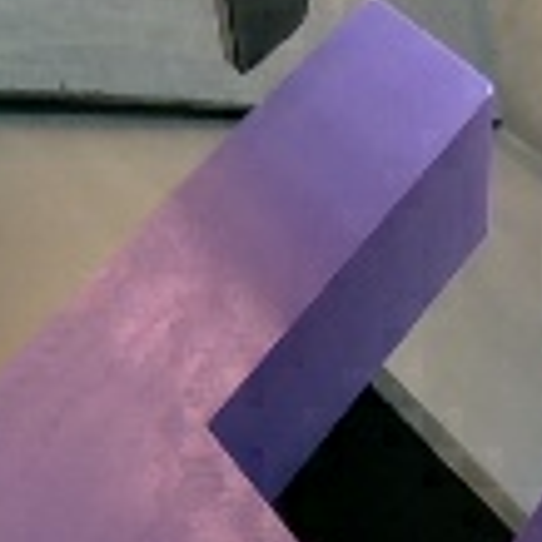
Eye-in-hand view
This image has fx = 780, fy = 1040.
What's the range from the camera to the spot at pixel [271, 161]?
about 190 millimeters
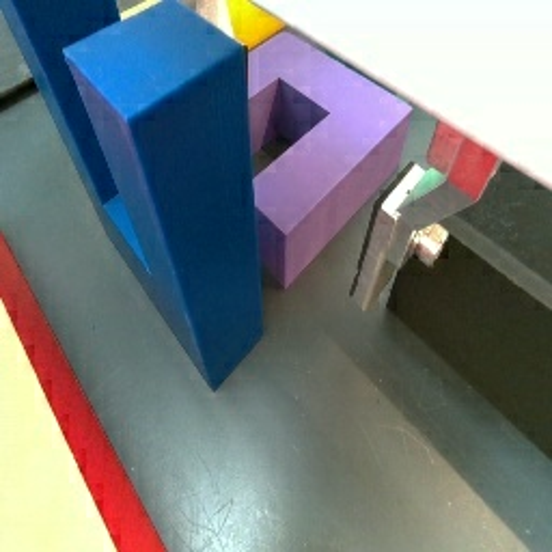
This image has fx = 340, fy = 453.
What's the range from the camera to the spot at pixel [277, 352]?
about 153 millimeters
